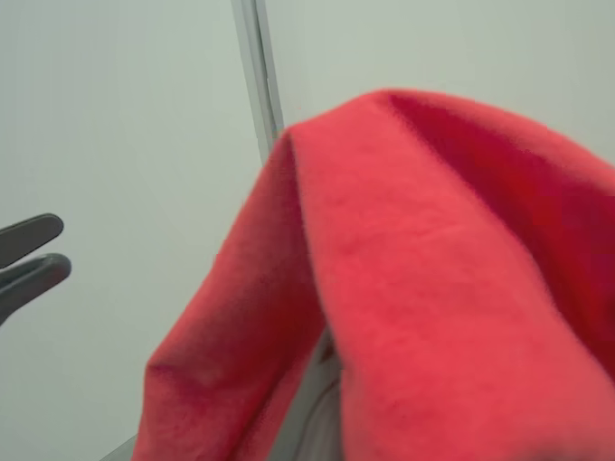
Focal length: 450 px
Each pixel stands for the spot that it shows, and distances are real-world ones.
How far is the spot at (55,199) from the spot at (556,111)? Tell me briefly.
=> Just about 771 mm.
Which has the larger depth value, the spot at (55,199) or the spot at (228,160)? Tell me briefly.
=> Probably the spot at (228,160).
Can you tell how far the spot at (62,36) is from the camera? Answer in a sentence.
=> That's 664 mm.
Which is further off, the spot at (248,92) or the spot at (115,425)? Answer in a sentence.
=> It would be the spot at (248,92).
